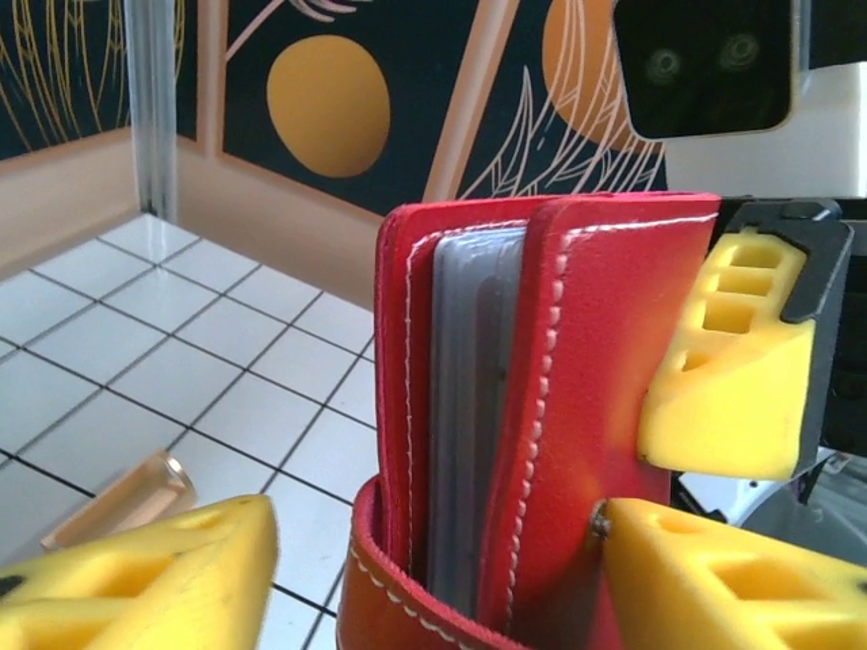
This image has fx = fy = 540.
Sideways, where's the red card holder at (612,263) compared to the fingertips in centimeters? right by 2.3
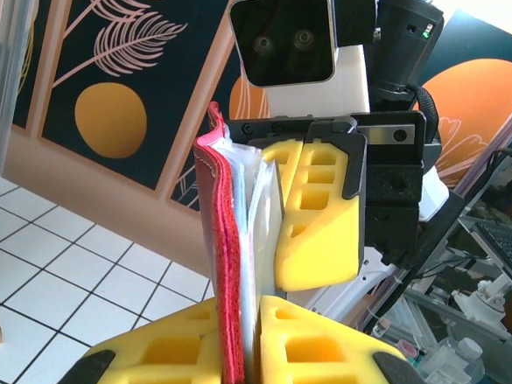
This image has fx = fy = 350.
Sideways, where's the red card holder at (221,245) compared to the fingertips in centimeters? left by 0.5
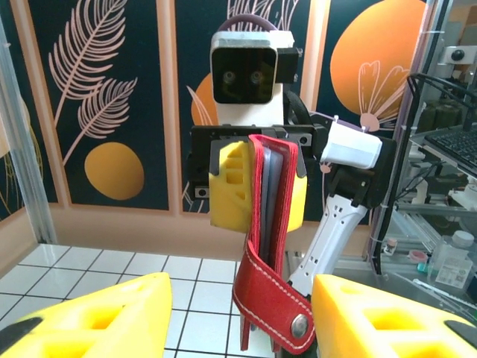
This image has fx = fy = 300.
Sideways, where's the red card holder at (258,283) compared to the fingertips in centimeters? right by 0.8
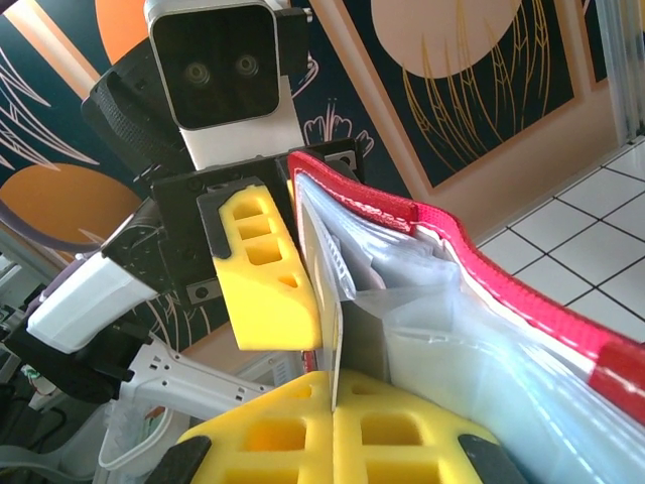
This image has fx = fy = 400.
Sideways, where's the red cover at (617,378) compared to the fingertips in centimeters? right by 3.2
